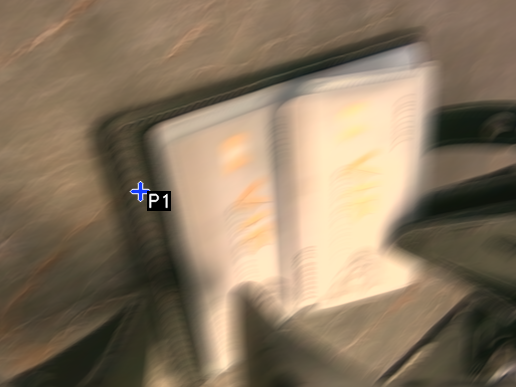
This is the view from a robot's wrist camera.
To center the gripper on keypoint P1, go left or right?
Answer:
Left
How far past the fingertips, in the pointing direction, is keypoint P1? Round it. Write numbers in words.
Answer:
Two centimetres
